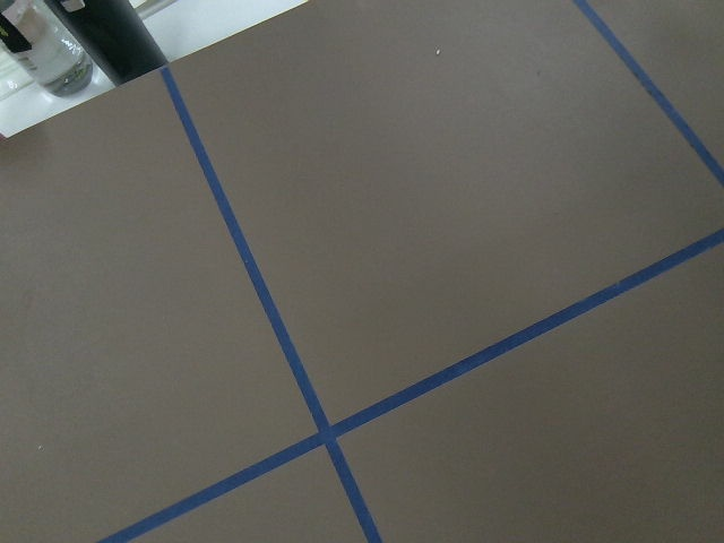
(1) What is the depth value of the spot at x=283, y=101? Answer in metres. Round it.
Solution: Around 0.51 metres.
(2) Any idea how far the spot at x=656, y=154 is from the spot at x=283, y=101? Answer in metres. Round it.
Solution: Around 0.35 metres.
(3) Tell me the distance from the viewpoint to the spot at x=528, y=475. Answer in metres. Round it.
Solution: Around 0.40 metres.
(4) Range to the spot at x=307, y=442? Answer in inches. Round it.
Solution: Around 17 inches.
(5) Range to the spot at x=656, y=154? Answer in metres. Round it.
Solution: Around 0.46 metres.
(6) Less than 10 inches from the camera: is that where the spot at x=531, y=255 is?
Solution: No.
